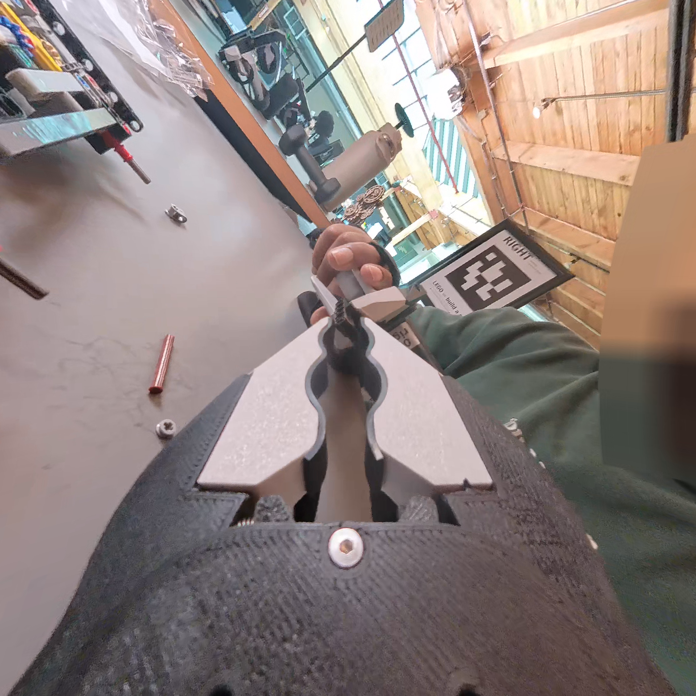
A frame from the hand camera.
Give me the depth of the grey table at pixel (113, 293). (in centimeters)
That's 15.3cm.

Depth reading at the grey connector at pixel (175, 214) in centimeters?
Around 23.9cm.

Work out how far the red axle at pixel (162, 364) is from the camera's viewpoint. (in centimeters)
Around 14.8cm.

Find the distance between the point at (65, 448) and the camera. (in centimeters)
The depth is 10.2cm.

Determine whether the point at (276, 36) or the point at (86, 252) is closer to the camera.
The point at (86, 252), it seems.

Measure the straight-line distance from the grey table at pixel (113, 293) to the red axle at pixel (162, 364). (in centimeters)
About 4.7cm apart.

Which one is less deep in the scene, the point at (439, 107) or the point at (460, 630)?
The point at (460, 630), I think.

